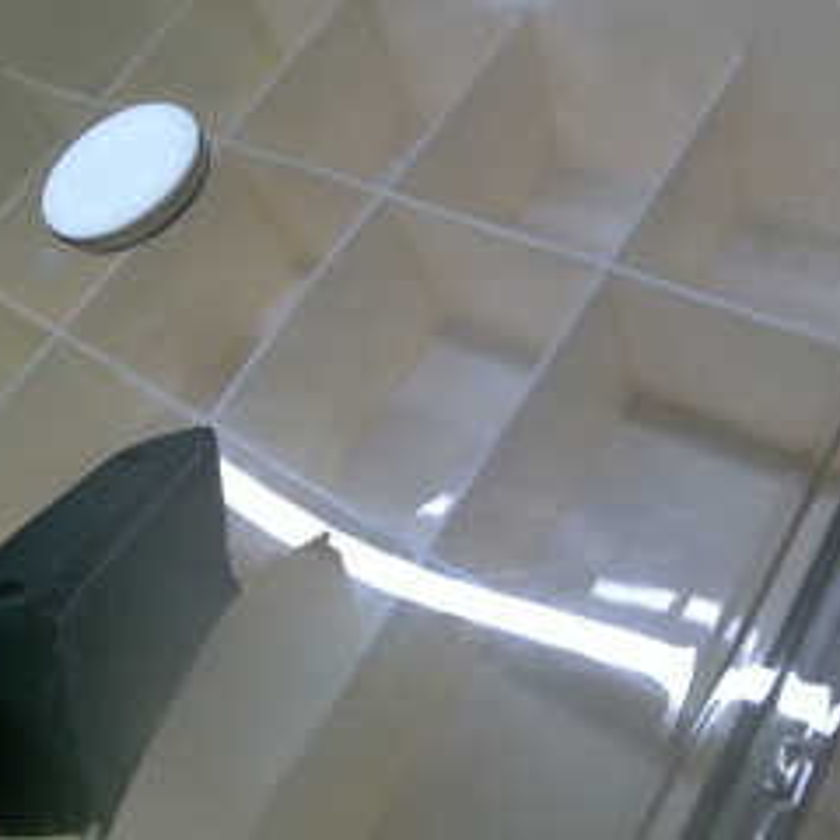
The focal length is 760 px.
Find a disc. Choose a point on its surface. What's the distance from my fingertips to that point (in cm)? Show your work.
Where the fingertips would meet: at (545, 463), depth ≈ 11.2 cm
Disc: at (124, 169), depth ≈ 14.7 cm
Forward = object depth - fingertip depth = 14.7 - 11.2 = 3.5 cm
Right of the fingertips ≈ -7.9 cm
Down from the fingertips ≈ -5.5 cm
Total distance = √(forward² + right² + down²) = √(3.5² + (-7.9)² + (-5.5)²) = 10.2 cm
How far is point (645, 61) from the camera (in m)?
0.181
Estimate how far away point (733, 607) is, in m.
0.157
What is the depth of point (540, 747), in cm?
15.6
